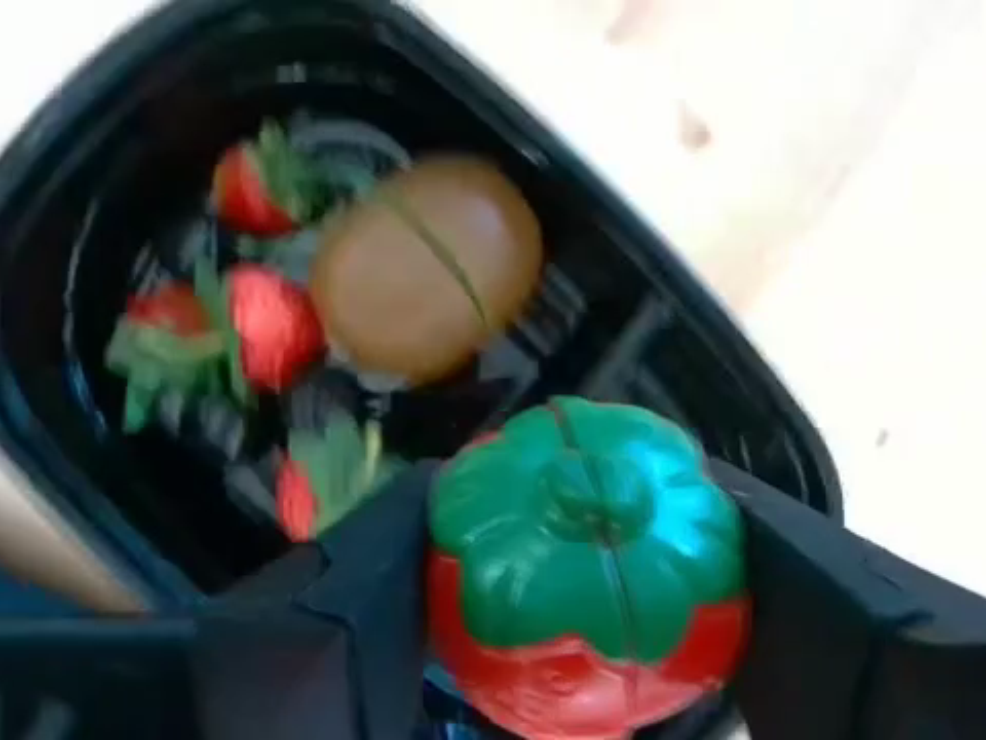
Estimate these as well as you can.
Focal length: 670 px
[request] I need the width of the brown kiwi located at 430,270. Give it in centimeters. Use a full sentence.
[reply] The brown kiwi located at 430,270 is roughly 6.5 centimeters across.
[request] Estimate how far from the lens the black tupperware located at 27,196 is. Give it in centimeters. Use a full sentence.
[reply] In camera coordinates, the black tupperware located at 27,196 has a depth of 15.4 centimeters.
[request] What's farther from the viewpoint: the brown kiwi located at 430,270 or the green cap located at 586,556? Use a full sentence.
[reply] Given the brown kiwi located at 430,270 and the green cap located at 586,556, the farther one from the lens is the brown kiwi.
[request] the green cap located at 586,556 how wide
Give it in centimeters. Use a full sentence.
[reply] In reality, the green cap located at 586,556 is 3.8 centimeters wide.
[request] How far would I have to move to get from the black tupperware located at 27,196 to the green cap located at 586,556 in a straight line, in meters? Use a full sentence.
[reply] The black tupperware located at 27,196 and the green cap located at 586,556 are 0.156 meters apart.
